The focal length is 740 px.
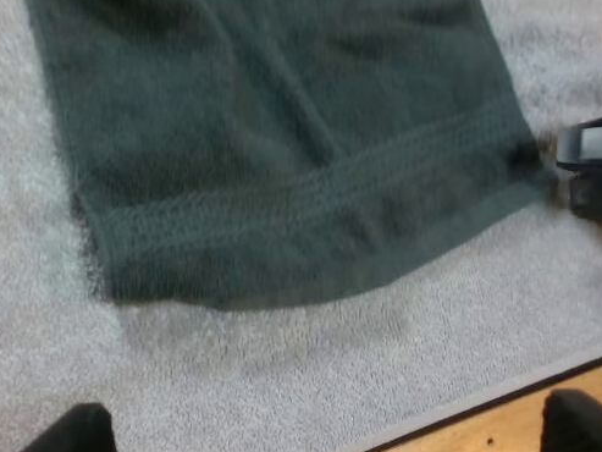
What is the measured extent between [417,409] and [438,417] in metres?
0.01

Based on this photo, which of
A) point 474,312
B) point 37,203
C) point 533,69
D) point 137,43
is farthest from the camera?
point 533,69

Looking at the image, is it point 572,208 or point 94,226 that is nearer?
point 94,226

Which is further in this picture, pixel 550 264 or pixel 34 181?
pixel 550 264

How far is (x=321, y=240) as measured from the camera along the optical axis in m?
0.38

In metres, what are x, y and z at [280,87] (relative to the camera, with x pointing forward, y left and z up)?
(0.396, 0.011, 0.074)

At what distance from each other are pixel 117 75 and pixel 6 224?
90 mm

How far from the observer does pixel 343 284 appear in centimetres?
38.3

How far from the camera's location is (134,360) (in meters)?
0.33

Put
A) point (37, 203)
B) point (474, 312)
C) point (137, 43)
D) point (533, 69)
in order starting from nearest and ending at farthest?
point (37, 203)
point (137, 43)
point (474, 312)
point (533, 69)

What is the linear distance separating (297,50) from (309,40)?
0.034ft

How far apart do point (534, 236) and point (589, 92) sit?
0.11 m

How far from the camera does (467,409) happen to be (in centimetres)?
39.8

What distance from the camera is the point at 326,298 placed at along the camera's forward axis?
1.242 ft

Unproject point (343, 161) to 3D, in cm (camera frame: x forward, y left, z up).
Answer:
(40.1, -2.3, 3.5)

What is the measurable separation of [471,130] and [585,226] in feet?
0.31

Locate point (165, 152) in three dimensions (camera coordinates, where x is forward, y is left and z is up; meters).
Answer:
(0.362, 0.066, 0.036)

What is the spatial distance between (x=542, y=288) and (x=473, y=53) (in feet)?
0.48

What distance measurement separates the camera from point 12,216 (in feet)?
1.08

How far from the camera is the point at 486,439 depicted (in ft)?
1.30

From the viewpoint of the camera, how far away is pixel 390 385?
382 mm

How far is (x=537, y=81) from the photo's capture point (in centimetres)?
46.9
